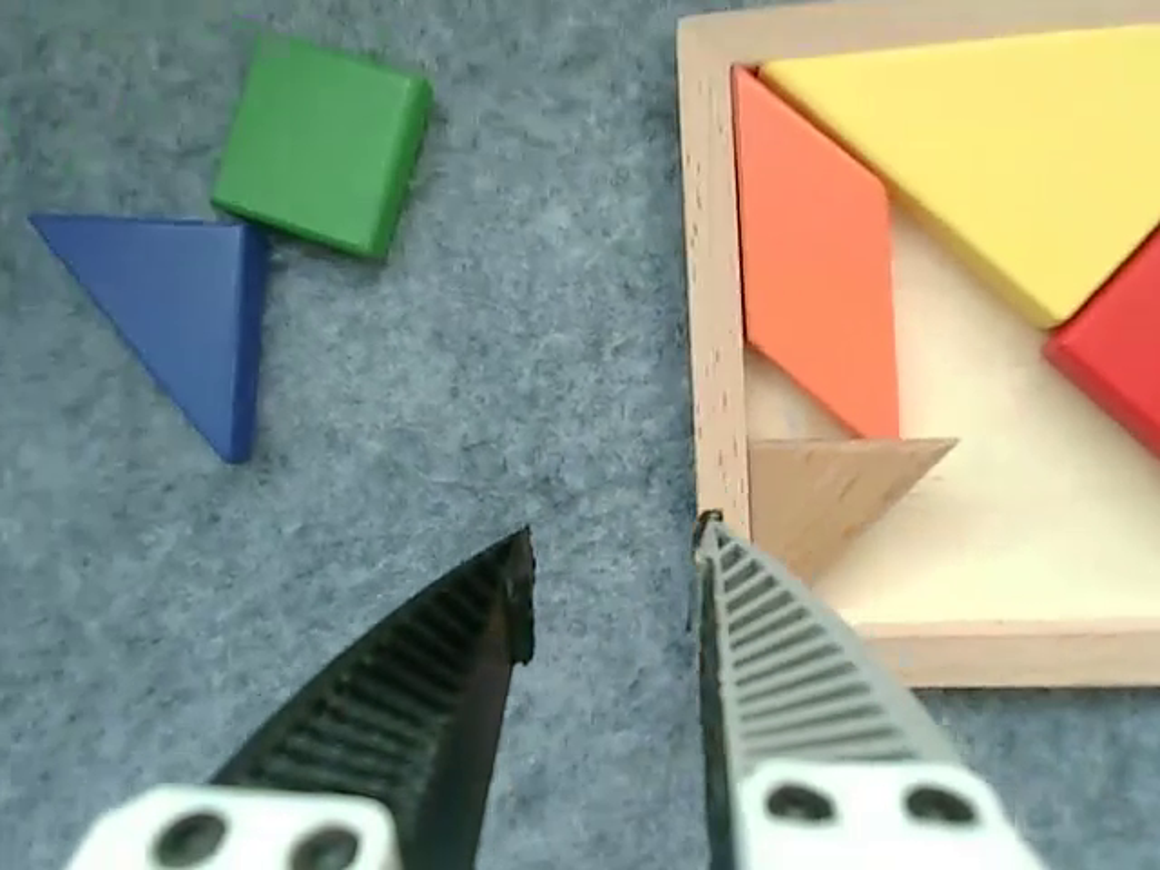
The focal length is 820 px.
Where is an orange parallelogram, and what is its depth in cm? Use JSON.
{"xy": [814, 254], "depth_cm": 14.5}
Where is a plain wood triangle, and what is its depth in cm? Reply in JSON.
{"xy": [825, 490], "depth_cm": 15.1}
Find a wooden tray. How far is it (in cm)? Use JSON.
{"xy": [711, 363], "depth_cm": 14.9}
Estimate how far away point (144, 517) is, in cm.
17.3
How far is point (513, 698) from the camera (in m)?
0.164
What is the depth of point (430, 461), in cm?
16.5
